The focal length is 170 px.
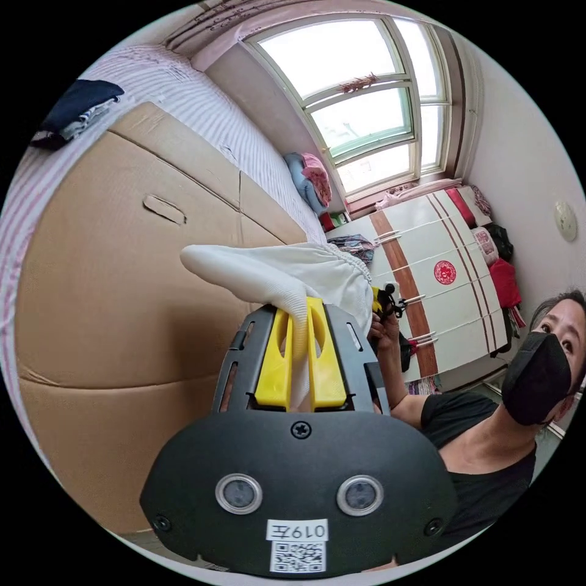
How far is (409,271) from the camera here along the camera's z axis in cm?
232.2

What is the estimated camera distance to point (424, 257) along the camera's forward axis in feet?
7.30

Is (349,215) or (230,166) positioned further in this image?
(349,215)

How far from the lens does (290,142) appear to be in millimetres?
1526

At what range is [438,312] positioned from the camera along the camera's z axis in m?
2.03

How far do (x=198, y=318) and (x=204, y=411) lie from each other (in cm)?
19.5

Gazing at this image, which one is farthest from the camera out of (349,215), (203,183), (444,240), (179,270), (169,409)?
(349,215)

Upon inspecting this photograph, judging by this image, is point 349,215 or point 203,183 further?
point 349,215

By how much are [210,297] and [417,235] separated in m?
3.10

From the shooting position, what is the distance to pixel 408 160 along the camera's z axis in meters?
2.19

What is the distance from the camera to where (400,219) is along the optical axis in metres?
2.48

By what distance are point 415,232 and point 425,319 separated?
142.1 cm

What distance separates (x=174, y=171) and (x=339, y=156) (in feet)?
8.96

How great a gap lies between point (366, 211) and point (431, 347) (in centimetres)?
265.8

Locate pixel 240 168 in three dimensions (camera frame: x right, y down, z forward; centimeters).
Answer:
(-28.6, -66.3, 72.7)

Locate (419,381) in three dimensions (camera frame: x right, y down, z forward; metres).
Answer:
(1.909, 1.325, 2.058)

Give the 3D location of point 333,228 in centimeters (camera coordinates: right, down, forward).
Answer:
(70.5, -125.1, 300.8)

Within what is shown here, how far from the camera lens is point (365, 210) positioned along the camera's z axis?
2953 mm

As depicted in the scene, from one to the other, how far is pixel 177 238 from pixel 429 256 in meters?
3.06

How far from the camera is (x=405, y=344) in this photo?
2.12m

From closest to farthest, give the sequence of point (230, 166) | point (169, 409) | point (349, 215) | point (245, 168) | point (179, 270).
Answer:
point (169, 409) → point (179, 270) → point (230, 166) → point (245, 168) → point (349, 215)

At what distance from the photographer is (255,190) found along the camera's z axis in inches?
30.57

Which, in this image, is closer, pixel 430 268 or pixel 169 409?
pixel 169 409
